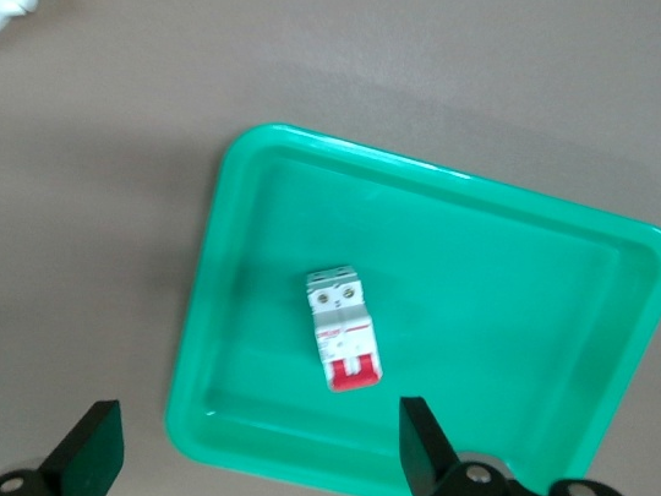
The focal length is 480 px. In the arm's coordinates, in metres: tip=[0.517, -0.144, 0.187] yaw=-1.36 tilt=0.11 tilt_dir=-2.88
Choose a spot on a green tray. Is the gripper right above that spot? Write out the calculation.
Green tray: at (515, 300)
Going straight down, the gripper lands at: (272, 255)
Offset right in the image ≈ 0.187 m
Offset up in the image ≈ -0.038 m
Image right, in the arm's axes = (cos(yaw), sin(yaw)) = (cos(-1.36), sin(-1.36)) = (0.209, -0.978)
Image up, in the arm's axes = (-sin(yaw), cos(yaw)) = (0.978, 0.209)
Move = offset right * image right + offset up * image up = 0.187 * (0.209, -0.978) + (-0.038) * (0.978, 0.209) = (0.002, -0.191) m
Target = tip + move = (0.517, -0.144) + (0.002, -0.191) = (0.519, -0.335) m
Distance to move = sqrt(0.002^2 + (-0.191)^2) = 0.191 m
Lined up (within 0.02 m)? 0.191 >= 0.02, so no
